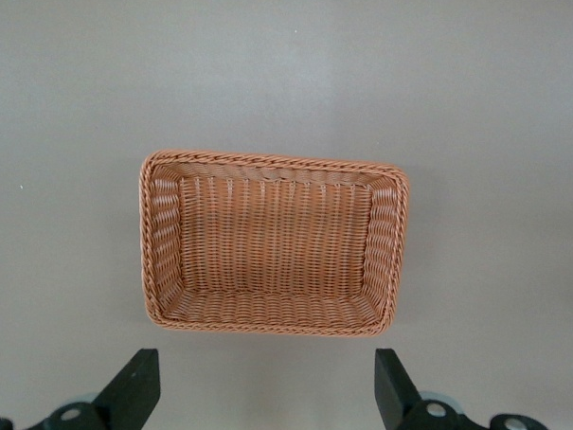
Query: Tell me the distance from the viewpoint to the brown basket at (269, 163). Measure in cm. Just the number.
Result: 45.9
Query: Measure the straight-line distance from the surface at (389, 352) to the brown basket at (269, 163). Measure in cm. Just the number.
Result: 34.4
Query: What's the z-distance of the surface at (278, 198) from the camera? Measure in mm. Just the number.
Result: 523
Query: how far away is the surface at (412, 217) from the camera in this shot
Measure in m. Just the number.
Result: 0.541
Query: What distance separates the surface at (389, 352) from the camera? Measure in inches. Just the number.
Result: 5.6
